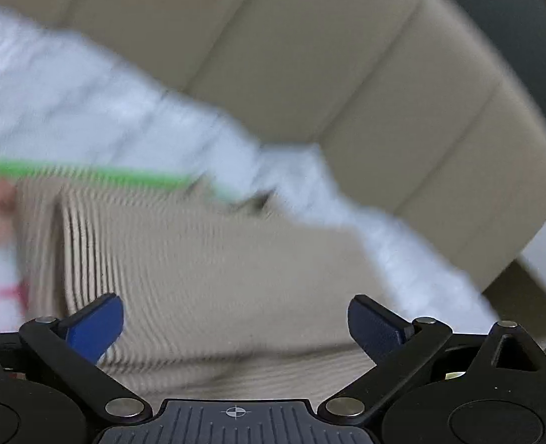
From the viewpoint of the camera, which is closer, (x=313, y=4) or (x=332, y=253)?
(x=332, y=253)

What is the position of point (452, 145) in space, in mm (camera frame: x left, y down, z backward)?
(-268, -110, -508)

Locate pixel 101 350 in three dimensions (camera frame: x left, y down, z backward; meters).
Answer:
(0.056, 0.043, -0.111)

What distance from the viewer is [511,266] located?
76.5cm

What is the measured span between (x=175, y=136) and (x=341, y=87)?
0.725ft

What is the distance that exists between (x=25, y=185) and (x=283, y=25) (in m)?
0.344

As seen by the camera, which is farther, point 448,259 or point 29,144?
point 448,259

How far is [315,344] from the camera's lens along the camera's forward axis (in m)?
0.218

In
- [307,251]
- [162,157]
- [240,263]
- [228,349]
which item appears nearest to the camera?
[228,349]

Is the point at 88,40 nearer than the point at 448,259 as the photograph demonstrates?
Yes

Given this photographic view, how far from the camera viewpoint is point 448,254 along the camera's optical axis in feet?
2.048

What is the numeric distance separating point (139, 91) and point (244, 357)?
31.3 cm

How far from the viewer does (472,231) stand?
1.985 ft

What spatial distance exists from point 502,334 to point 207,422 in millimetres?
76

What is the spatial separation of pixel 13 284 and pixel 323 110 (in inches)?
15.86

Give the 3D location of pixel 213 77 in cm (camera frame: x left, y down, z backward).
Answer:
(6.8, -17.2, -42.3)

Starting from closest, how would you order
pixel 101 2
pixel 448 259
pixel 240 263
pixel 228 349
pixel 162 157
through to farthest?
pixel 228 349 → pixel 240 263 → pixel 162 157 → pixel 101 2 → pixel 448 259

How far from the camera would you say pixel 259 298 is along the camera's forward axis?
21.1 centimetres

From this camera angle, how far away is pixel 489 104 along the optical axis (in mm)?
479

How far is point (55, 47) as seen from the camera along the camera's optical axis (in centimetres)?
32.4

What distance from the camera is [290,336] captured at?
209 mm

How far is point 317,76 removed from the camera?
436mm

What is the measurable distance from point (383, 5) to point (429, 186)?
0.275 m
